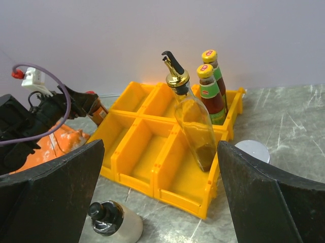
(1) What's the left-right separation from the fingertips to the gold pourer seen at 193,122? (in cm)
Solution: right: 5.0
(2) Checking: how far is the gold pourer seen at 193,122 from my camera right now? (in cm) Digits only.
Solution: 34.4
